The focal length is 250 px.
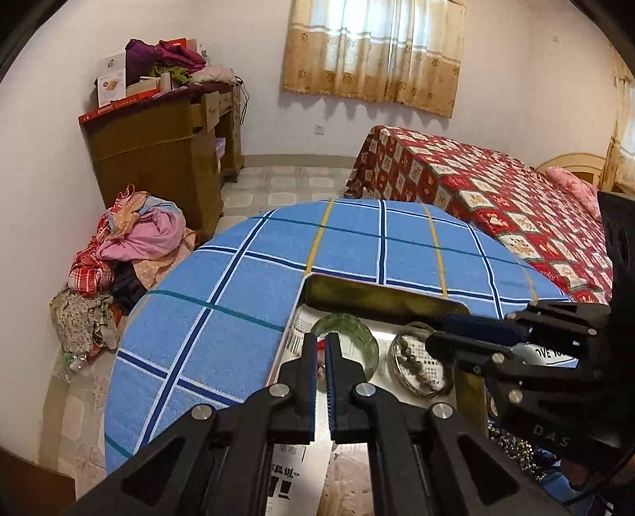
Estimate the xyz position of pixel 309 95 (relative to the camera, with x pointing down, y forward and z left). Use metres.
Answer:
(-1.339, 1.742, 0.066)

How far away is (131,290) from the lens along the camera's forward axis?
31.63 inches

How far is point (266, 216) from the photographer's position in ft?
1.104

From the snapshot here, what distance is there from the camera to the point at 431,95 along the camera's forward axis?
1.673m

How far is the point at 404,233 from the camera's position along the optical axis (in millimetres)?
333

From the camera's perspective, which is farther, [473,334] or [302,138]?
[302,138]

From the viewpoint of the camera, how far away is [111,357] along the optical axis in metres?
0.668

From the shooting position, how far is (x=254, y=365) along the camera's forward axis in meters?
0.177

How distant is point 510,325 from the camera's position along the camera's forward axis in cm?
11.3

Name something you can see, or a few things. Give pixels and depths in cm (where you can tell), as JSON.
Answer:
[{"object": "green glass bangle", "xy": [367, 341]}, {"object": "red patterned bed", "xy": [498, 200], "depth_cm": 53.8}, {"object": "blue checked tablecloth", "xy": [233, 321], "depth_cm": 20.5}, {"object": "gold-walled tin box", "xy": [380, 298], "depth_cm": 21.0}, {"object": "wooden desk", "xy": [160, 149], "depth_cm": 83.4}, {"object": "grey bead bracelet", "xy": [415, 362]}]

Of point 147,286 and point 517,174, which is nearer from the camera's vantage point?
point 147,286

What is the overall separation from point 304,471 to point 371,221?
1.011 feet

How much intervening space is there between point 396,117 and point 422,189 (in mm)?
1572

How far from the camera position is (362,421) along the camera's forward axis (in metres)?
0.065

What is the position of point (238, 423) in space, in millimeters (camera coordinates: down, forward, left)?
(50, 61, 24)

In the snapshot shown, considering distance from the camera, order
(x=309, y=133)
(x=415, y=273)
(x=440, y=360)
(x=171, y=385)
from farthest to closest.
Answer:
1. (x=309, y=133)
2. (x=415, y=273)
3. (x=171, y=385)
4. (x=440, y=360)

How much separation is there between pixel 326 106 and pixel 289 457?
7.238 feet

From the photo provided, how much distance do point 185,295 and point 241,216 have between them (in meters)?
1.321
